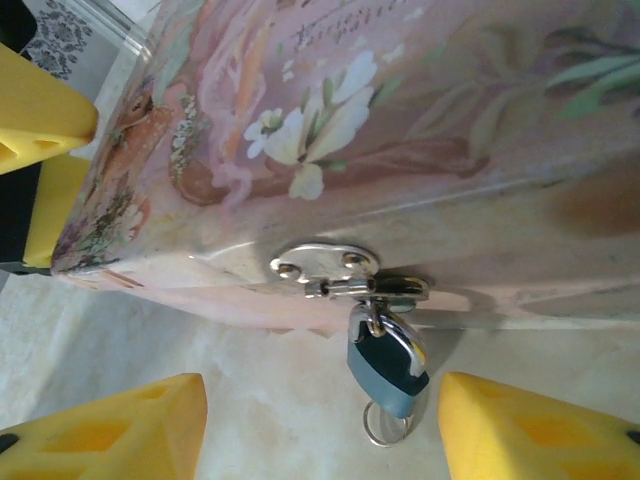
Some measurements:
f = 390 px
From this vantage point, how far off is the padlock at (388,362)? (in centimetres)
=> That's 9 cm.
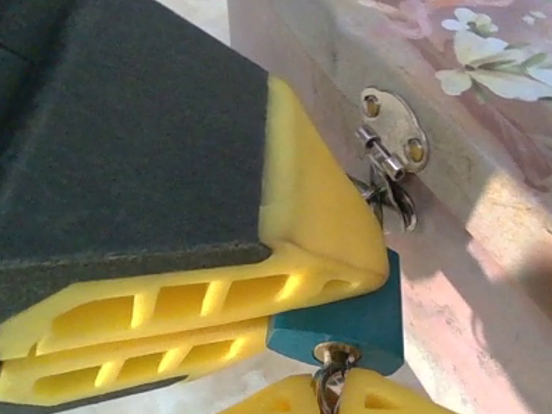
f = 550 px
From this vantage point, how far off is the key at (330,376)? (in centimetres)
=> That's 9 cm.
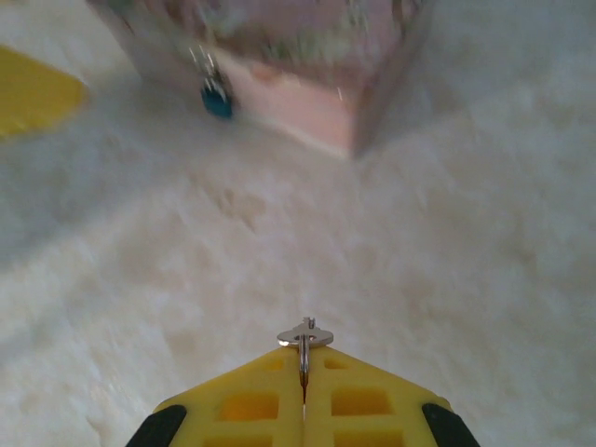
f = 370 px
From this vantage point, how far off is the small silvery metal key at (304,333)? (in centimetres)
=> That's 9 cm.
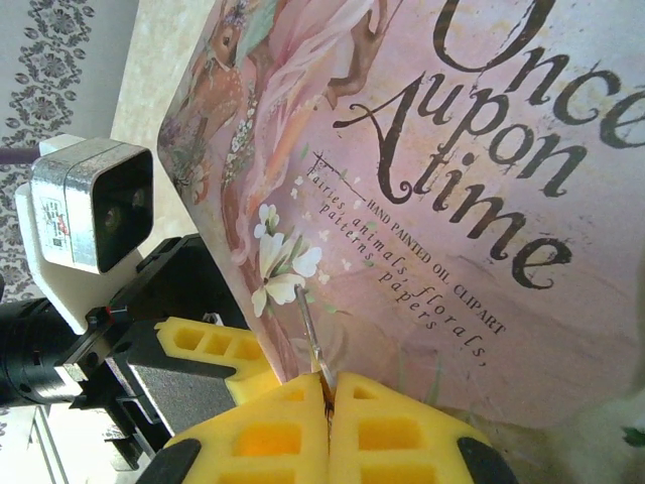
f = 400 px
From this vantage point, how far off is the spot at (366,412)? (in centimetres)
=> That's 7 cm.
